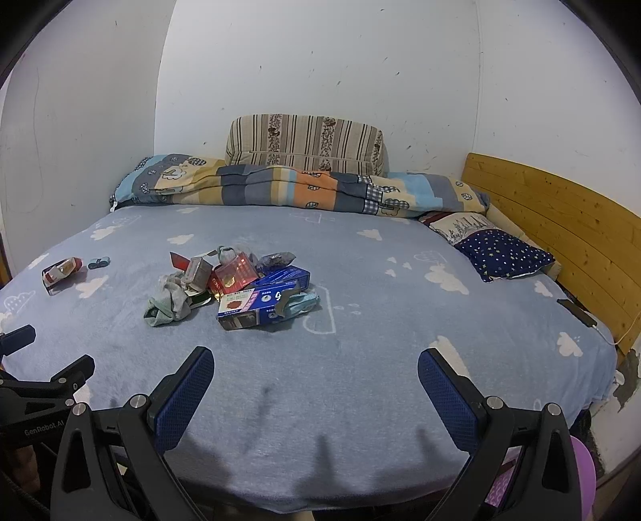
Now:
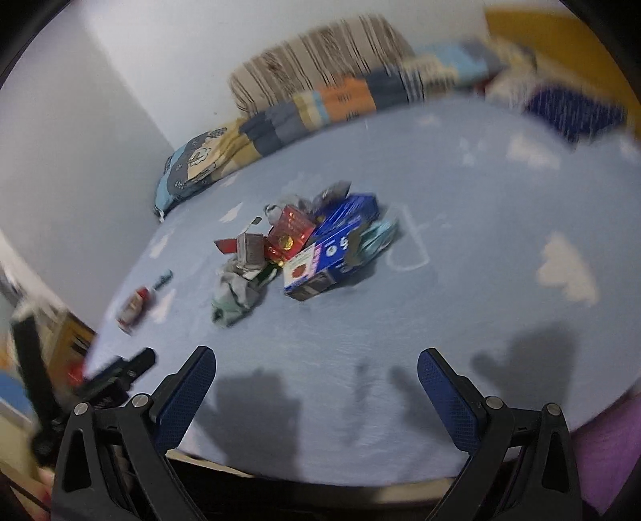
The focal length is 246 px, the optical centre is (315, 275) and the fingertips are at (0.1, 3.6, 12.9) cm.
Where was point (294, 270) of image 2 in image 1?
[230, 303]
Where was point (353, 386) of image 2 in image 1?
[256, 402]
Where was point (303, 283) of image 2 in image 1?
[235, 314]
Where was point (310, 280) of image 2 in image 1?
[242, 314]
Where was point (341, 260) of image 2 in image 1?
[272, 307]
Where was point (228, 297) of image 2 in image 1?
[167, 302]
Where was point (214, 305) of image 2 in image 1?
[152, 303]
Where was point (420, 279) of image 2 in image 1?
[325, 342]
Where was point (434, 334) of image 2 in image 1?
[328, 380]
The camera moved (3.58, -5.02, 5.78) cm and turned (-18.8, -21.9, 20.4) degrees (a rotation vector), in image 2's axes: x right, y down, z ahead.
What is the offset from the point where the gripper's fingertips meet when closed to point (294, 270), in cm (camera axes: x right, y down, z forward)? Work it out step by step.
Match in image 1: (230, 303)
Lens distortion: too large to triangulate
Depth ≈ 29.9 cm
Right of the camera = (x - centre x) * depth / focal length = (294 - 315) * 29.9 / 246 = -2.6 cm
Down from the camera = (y - centre y) * depth / focal length = (270 - 275) * 29.9 / 246 = -0.6 cm
From the fingertips = (right, down, depth) - fingertips = (-2.6, -0.6, 29.9) - (0.1, 3.6, 12.9) = (-2.7, -4.2, 17.0) cm
Would closing now pinch that exact spot? no
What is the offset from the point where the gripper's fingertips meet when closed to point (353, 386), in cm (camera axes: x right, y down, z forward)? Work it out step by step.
Match in image 1: (256, 402)
Lens distortion: too large to triangulate
Depth ≈ 21.0 cm
Right of the camera ≈ 3.5 cm
Down from the camera ≈ 10.3 cm
From the fingertips = (right, down, depth) - fingertips = (3.5, 10.3, 21.0) - (0.1, 3.6, 12.9) = (3.4, 6.7, 8.1) cm
Would closing now pinch that exact spot? no
